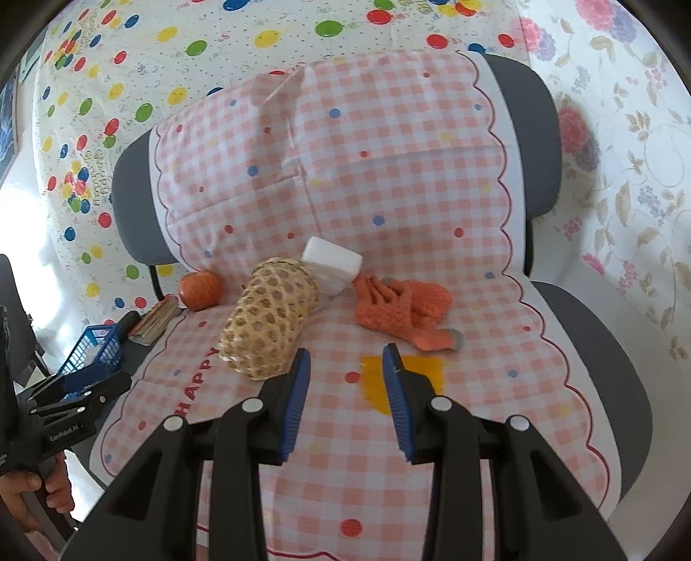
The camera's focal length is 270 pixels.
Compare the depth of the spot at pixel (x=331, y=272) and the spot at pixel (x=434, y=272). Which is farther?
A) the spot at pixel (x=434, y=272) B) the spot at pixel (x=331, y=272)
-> A
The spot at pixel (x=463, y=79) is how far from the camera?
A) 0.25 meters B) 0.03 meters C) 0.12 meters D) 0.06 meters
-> A
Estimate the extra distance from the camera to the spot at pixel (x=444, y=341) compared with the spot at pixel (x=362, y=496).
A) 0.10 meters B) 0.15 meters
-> A
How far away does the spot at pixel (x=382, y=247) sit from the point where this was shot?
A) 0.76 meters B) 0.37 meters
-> B
